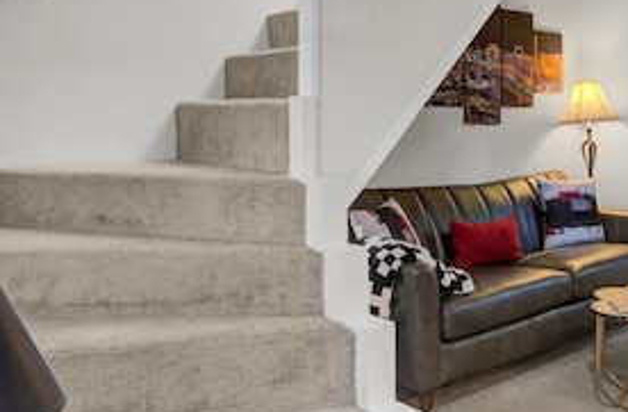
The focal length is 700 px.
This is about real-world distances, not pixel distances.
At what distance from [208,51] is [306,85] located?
1058mm

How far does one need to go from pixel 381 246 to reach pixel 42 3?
156 cm

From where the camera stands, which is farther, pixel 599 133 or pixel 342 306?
pixel 599 133

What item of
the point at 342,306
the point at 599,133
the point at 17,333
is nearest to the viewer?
the point at 17,333

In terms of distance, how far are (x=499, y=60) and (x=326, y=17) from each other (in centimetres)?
217

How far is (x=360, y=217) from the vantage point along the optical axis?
3.09 meters

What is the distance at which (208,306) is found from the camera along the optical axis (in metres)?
2.09

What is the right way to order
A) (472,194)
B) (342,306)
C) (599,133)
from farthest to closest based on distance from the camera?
1. (599,133)
2. (472,194)
3. (342,306)

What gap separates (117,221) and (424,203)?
168cm

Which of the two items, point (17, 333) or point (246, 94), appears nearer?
point (17, 333)

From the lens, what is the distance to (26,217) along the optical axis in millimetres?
2572

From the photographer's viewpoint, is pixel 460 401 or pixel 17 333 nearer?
pixel 17 333

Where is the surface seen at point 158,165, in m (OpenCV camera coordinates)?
(-0.56, -0.17, 2.84)

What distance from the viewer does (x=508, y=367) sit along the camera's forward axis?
329 cm

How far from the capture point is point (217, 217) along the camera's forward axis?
227 centimetres

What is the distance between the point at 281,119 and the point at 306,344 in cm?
76

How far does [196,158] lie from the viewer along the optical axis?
2955 mm

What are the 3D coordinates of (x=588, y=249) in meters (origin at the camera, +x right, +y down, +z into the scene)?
(1.52, 0.25, 3.70)

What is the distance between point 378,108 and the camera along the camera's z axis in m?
2.39

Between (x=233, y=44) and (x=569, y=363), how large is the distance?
2176mm

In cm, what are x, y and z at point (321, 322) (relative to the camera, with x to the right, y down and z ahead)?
(4, 31, 200)

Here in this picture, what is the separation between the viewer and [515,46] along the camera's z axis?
418 cm

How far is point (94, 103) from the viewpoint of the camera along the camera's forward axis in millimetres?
2961
